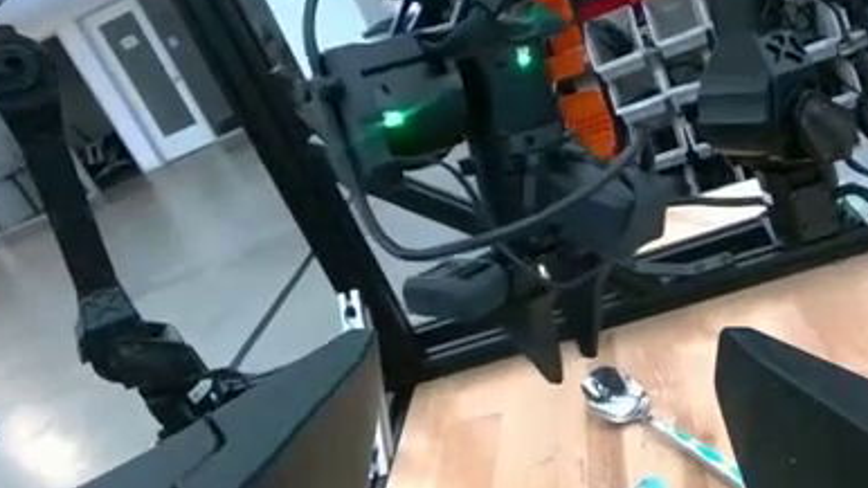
After a horizontal flip (left swapped with right), which half of the image would the metal spoon seen at (619, 399) be in, left or right? Answer: left
A hand reaching in from which edge of the photo is more likely to knock the metal spoon seen at (619, 399), left or right? Answer: right
